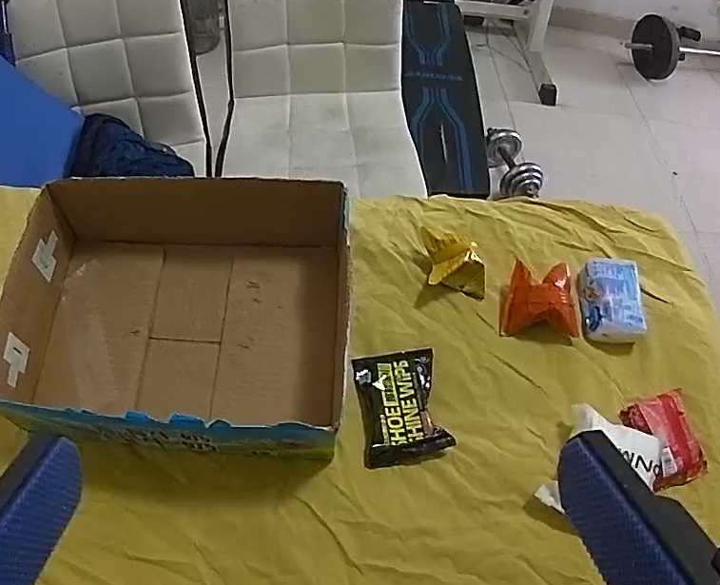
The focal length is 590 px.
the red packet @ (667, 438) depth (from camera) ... 21 inches.
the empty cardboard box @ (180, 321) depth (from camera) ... 24 inches.
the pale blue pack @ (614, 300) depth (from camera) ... 24 inches.
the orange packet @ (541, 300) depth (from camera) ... 24 inches.
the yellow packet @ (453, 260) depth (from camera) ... 26 inches.
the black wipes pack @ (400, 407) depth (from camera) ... 23 inches.
